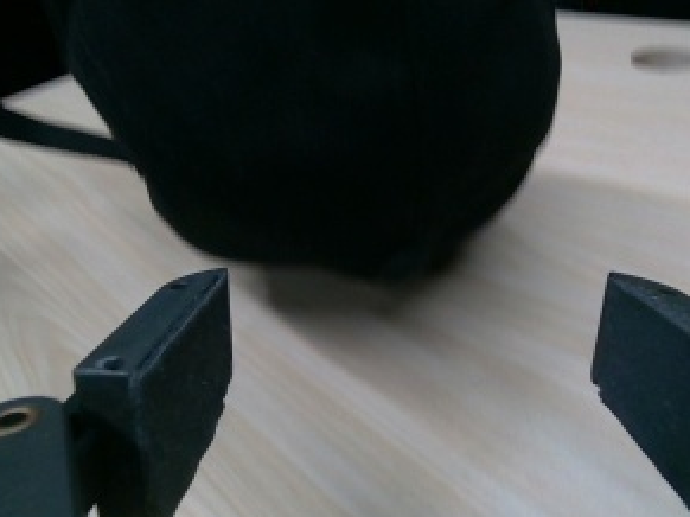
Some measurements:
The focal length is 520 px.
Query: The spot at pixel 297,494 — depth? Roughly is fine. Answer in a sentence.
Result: Looking through the camera, the spot at pixel 297,494 is about 17 centimetres away.
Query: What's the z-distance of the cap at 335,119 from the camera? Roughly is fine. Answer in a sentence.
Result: From the lens, the cap at 335,119 is about 14 centimetres away.
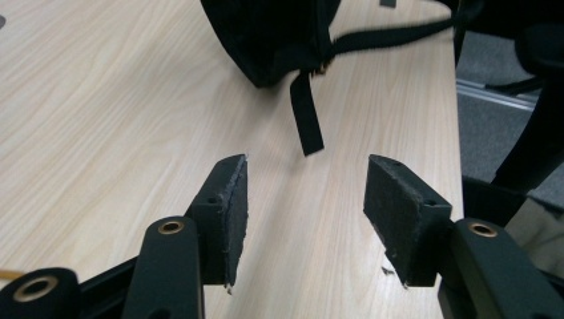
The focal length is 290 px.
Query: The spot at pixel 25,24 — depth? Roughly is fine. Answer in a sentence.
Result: Looking through the camera, the spot at pixel 25,24 is about 32 centimetres away.
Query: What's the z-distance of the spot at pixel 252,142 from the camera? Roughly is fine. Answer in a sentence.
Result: From the lens, the spot at pixel 252,142 is about 24 centimetres away.
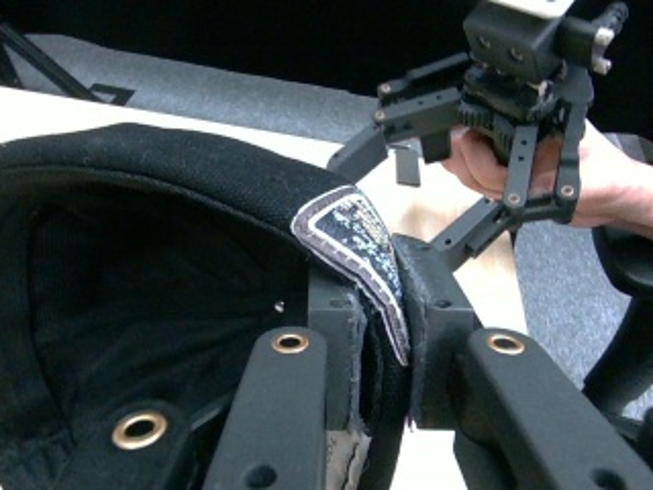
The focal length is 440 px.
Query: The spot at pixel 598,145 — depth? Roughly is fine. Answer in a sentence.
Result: Looking through the camera, the spot at pixel 598,145 is about 25 centimetres away.
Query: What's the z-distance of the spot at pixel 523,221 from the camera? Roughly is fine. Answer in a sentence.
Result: From the lens, the spot at pixel 523,221 is about 20 centimetres away.
